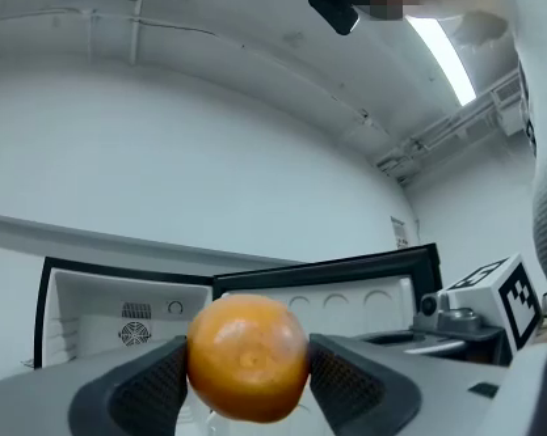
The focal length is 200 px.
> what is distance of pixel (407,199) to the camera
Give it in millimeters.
3076 millimeters
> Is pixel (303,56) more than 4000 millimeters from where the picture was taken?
No
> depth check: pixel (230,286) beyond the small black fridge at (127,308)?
No
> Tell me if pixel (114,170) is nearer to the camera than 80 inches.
Yes
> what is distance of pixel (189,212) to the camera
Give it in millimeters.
1094 millimeters
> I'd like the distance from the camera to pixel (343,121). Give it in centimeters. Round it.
220 centimeters
